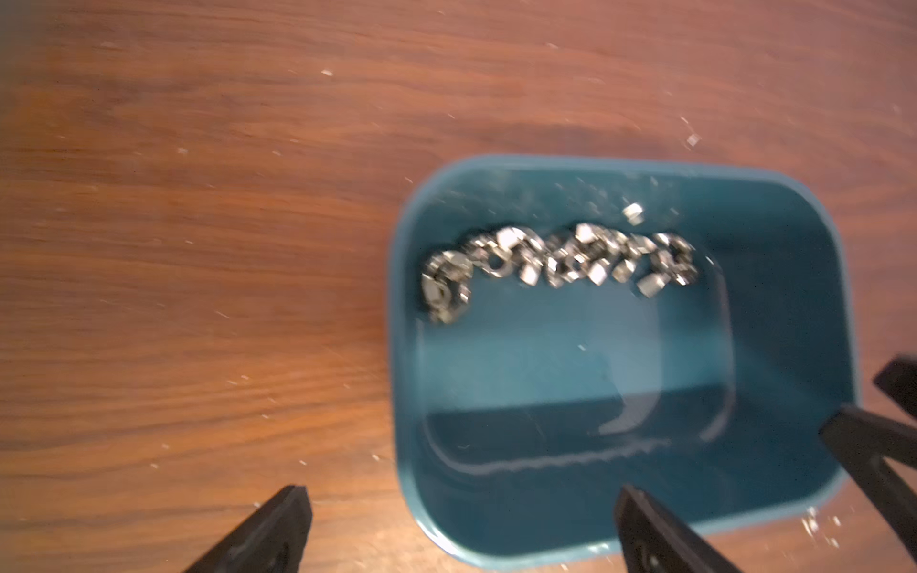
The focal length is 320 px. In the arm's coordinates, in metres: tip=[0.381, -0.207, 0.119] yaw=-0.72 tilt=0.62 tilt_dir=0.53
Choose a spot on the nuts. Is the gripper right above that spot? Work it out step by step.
Nuts: pixel (556, 262)
Where the gripper would land: (424, 424)
Error right in the picture ≈ 0.082 m
Error up in the picture ≈ 0.090 m
Picture right, in the arm's axes = (cos(yaw), sin(yaw)) = (cos(-0.72), sin(-0.72)) = (0.752, -0.659)
Picture up, in the arm's axes = (-sin(yaw), cos(yaw)) = (0.659, 0.752)
Move = error right * picture right + error up * picture up = 0.082 * (0.752, -0.659) + 0.090 * (0.659, 0.752) = (0.121, 0.014) m
Target = tip + move = (0.381, -0.207) + (0.121, 0.014) = (0.502, -0.193) m
Distance to move = sqrt(0.121^2 + 0.014^2) = 0.122 m
Lined up (within 0.02 m)? 0.122 >= 0.02, so no
